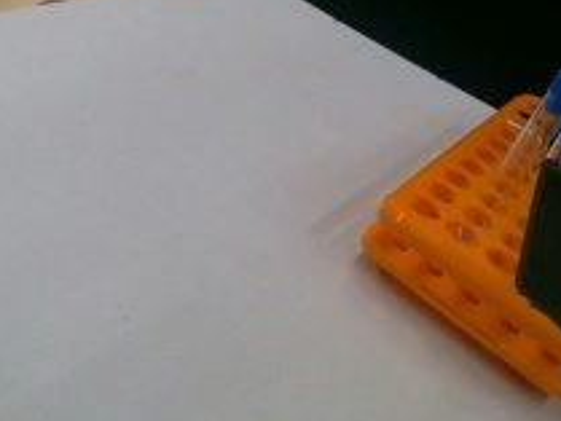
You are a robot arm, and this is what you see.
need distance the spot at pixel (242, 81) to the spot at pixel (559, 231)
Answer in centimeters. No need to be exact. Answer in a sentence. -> The segment joining the spot at pixel (242, 81) and the spot at pixel (559, 231) has a length of 40 centimetres.
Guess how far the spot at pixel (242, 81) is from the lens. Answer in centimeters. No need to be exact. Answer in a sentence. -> The spot at pixel (242, 81) has a depth from the camera of 47 centimetres.
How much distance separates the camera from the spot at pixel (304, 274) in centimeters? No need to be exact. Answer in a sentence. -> From the look of it, the spot at pixel (304, 274) is 33 centimetres from the camera.
